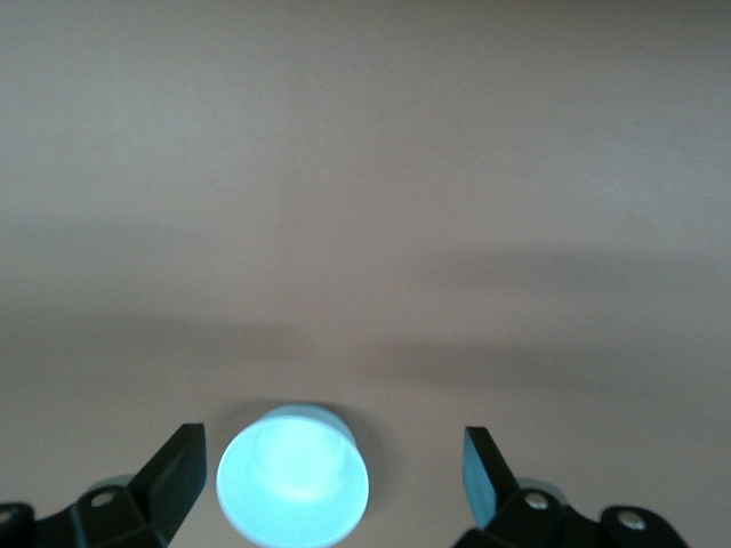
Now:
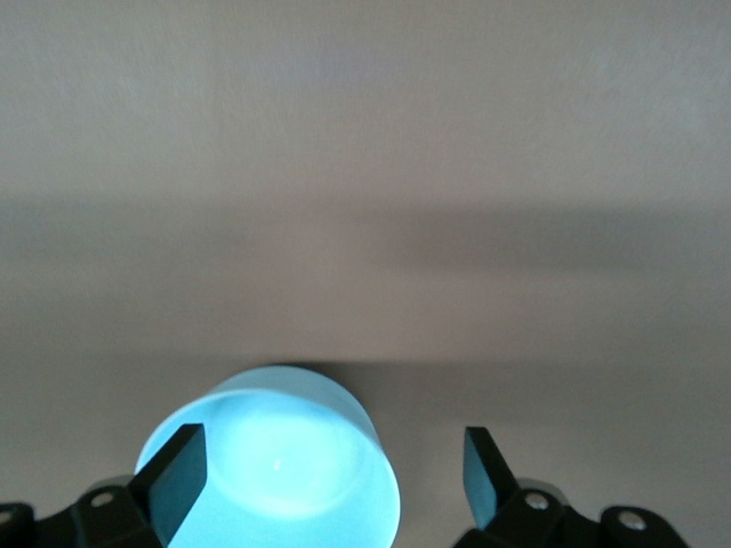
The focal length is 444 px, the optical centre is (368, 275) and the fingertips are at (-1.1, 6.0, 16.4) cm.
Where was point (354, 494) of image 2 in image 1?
[342, 486]
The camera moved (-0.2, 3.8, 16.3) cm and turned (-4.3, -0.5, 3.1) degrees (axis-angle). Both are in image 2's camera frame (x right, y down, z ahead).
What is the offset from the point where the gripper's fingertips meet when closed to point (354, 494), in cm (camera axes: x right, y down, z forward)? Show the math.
Same point in image 1: (342, 486)
Lens distortion: small
Without the rotation = (342, 486) rotated by (4.3, 0.5, -3.1) degrees = (357, 447)
Parallax in y = 447 - 494 = -47 px
Pixels from centre = 447 - 275 = 172 px
Depth = (focal length × move down - pixels from centre × move ahead) / parallax = (444 × 3.8 - 172 × 16.3) / (-47) = (1687.2 - 2803.6) / (-47) = -1116.4 / (-47) = 23.8 cm
Right of the camera ≈ -0.7 cm
Down from the camera ≈ 11.9 cm
From the fingertips = (right, down, depth) - fingertips = (-0.7, 11.9, 23.8) - (-1.1, 6.0, 16.4) = (0.4, 5.9, 7.4) cm
Between the fingers? no
